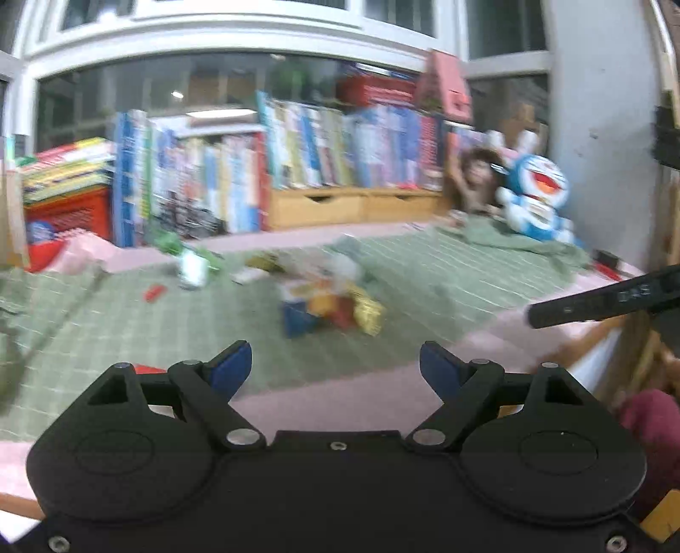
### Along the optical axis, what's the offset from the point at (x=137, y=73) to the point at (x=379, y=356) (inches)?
-15.7

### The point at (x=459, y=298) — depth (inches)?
15.1

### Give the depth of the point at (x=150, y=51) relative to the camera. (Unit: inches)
23.7

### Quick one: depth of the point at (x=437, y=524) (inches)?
1.4

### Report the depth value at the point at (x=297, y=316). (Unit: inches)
11.7

